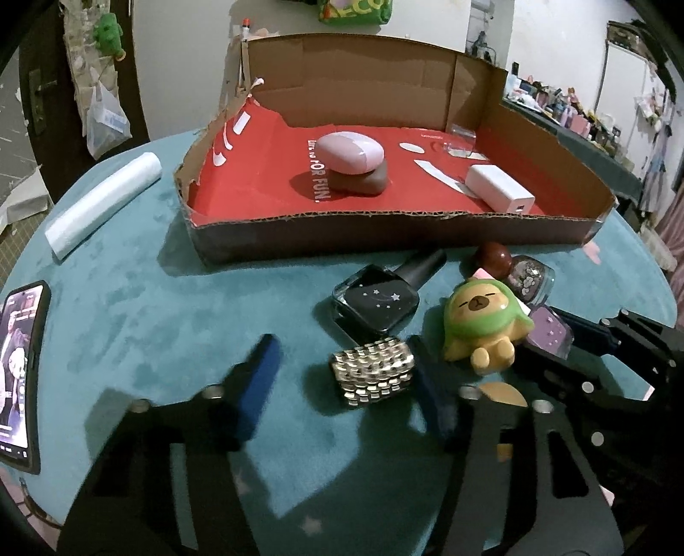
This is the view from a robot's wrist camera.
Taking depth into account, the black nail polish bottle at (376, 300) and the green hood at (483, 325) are 0.050 m apart.
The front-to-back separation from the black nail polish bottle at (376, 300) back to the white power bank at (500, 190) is 0.070 m.
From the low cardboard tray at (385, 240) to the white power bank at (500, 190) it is 0.131 m.
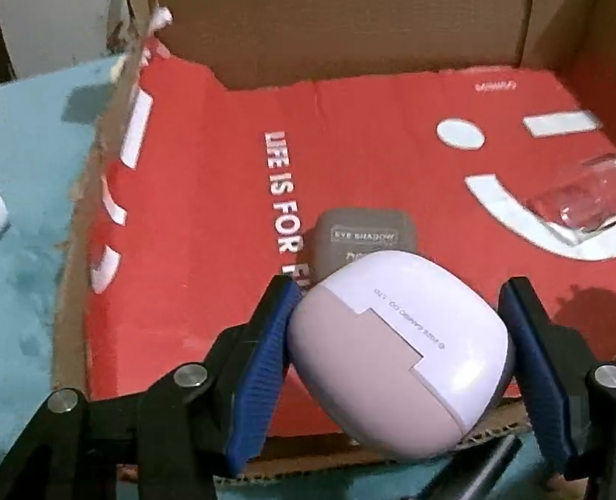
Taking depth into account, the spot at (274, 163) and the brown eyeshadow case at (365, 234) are 0.090 m apart.
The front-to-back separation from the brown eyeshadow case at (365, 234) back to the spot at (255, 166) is 0.061 m.
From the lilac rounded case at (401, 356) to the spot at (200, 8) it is 0.262 m.
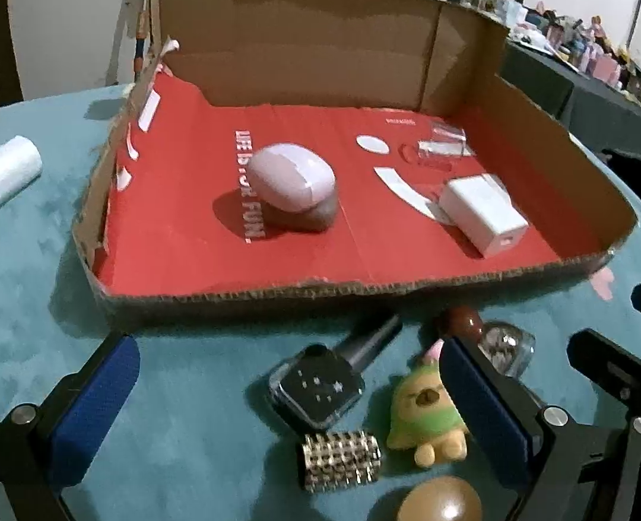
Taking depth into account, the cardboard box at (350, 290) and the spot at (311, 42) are 0.272 m apart.
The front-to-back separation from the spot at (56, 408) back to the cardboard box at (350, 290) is 0.095 m.
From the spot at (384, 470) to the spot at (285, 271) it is 0.120 m.
